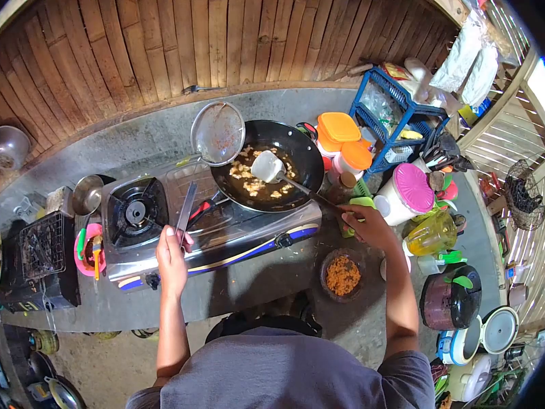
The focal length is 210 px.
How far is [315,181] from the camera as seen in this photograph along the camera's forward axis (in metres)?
0.58

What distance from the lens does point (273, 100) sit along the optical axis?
0.68 meters

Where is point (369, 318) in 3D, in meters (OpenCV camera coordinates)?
(0.372, 0.418, 0.636)

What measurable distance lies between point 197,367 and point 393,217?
897mm

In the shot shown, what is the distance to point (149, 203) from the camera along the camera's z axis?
590mm

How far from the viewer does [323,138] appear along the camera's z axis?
0.78 metres

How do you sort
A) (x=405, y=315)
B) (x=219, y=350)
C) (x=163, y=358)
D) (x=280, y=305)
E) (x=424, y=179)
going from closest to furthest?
(x=219, y=350) < (x=163, y=358) < (x=405, y=315) < (x=424, y=179) < (x=280, y=305)

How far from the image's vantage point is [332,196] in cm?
78.1

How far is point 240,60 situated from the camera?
50.0 cm

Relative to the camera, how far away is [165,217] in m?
0.56

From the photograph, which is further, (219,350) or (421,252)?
(421,252)

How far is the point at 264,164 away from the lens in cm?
57.0

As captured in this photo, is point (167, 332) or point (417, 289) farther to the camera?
point (417, 289)

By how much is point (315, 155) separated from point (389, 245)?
358mm

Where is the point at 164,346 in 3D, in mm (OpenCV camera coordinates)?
(-192, 261, 281)

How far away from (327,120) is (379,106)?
0.843 feet

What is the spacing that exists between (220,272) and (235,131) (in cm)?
43.6

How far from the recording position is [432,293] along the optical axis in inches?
24.11

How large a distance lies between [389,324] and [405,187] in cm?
51.6

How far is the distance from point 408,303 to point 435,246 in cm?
46.3

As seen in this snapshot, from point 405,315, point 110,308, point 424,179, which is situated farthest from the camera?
point 424,179

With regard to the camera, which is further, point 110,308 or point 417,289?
point 417,289

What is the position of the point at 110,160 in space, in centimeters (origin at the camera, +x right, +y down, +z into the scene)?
(-60.3, -17.3, 60.3)
